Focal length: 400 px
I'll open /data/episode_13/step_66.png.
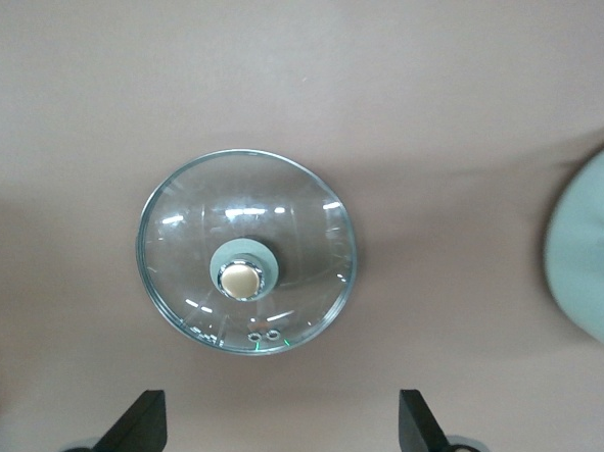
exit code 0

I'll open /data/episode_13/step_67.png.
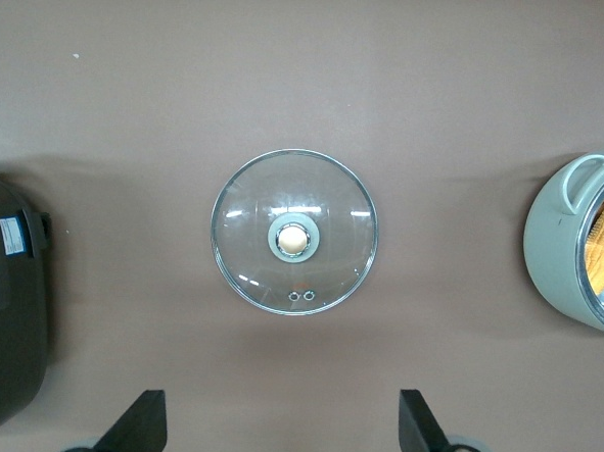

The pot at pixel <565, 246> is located 43.3 centimeters from the end effector's fingertips.
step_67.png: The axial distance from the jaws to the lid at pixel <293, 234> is 35.5 centimeters.
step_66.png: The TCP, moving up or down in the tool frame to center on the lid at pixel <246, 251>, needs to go 3.9 centimeters up.
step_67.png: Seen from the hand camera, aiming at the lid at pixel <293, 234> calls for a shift up.
